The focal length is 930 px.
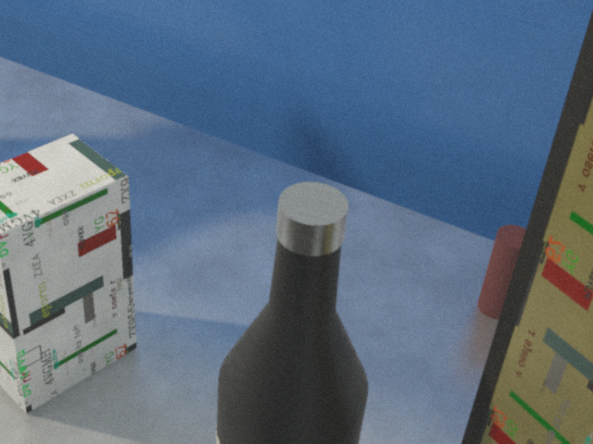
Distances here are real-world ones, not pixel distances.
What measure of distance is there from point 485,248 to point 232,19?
0.356 meters

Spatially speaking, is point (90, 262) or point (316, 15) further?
point (316, 15)

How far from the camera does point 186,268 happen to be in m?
0.801

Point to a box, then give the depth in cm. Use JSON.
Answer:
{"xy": [46, 266], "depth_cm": 60.8}

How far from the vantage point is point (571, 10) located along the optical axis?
790 millimetres

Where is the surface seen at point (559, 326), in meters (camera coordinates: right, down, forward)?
(0.104, 0.042, 0.365)

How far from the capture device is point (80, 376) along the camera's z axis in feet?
2.271

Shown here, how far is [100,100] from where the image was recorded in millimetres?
995

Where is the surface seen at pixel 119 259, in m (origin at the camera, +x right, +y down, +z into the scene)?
(-0.125, 0.026, 0.656)

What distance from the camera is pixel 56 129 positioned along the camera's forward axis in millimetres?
948

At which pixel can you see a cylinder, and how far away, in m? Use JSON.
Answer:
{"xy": [500, 270], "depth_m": 0.749}

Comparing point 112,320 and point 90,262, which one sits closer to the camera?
point 90,262

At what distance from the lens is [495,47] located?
84.2 centimetres

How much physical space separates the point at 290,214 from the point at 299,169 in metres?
0.539

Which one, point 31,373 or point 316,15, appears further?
point 316,15

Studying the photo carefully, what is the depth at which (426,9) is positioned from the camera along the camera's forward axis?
0.854 meters

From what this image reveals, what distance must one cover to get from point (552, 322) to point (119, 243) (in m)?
0.361

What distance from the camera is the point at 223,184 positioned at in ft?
2.944

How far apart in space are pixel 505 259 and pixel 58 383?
1.172 feet
